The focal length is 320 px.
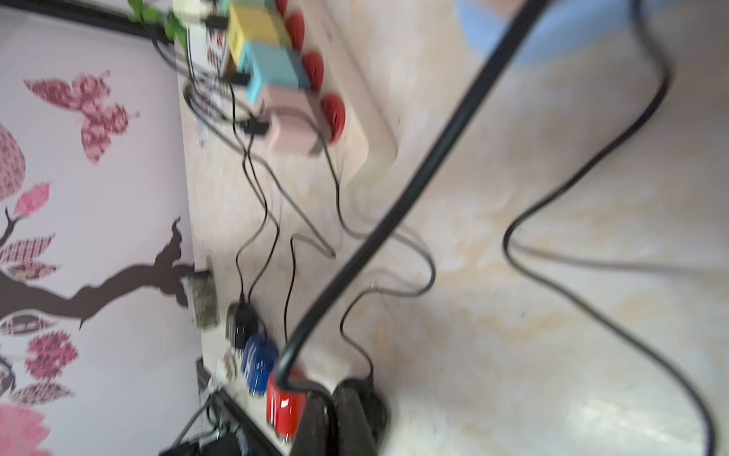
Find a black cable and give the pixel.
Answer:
[407,192]

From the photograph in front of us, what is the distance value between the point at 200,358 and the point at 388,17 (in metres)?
0.787

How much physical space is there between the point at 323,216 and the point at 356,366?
134mm

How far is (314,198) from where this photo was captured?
32.1 cm

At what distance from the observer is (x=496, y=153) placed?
0.188 m

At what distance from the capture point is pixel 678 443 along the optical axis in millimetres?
145

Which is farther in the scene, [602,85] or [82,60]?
[82,60]

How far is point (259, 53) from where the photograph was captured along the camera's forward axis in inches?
9.04

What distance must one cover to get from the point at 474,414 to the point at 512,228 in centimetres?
11.4

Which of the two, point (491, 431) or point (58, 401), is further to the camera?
point (58, 401)

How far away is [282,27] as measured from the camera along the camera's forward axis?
0.870 feet

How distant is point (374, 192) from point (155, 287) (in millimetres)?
673

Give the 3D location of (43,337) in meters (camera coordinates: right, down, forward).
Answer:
(-0.625, 0.199, 0.559)

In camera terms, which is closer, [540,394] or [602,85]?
[602,85]

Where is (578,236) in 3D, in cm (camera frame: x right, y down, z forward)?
(10.1, 0.4, 16.4)

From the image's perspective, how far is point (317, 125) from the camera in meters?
0.227

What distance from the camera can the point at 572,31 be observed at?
132 mm

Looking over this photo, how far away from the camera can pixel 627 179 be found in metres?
0.149
